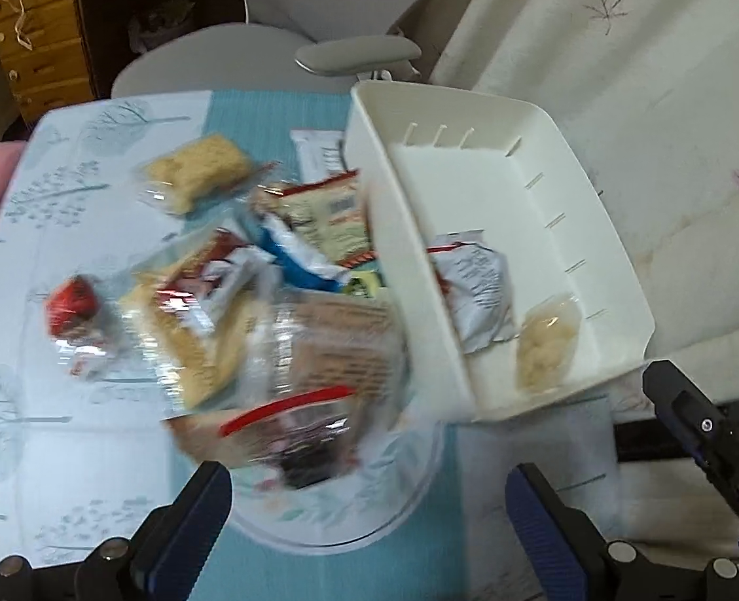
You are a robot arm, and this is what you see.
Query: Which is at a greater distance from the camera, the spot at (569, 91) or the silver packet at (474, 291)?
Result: spot at (569, 91)
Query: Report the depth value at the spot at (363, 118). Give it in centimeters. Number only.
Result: 31.7
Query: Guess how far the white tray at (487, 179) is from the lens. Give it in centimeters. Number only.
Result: 45.5
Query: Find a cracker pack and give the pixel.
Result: (199, 169)
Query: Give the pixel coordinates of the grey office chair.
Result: (268, 42)
